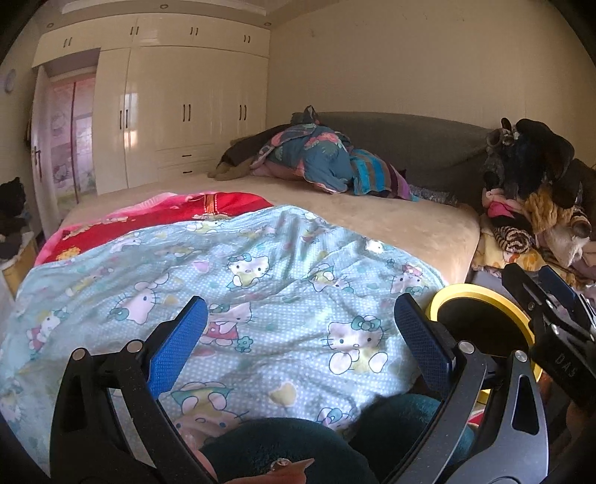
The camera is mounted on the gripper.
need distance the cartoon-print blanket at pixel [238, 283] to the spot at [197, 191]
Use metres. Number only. 0.999
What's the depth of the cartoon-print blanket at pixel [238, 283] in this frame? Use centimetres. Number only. 43.1
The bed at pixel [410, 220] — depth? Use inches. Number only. 34.0
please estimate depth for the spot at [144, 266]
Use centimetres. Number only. 40.4
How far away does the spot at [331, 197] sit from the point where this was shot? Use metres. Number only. 1.156
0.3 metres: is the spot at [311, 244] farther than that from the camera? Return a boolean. true
